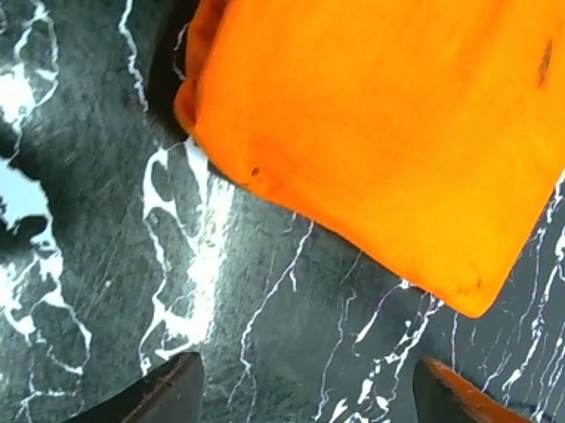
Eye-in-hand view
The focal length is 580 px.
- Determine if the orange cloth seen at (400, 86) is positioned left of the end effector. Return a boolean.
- false
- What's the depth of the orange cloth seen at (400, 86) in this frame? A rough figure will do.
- 0.21 m
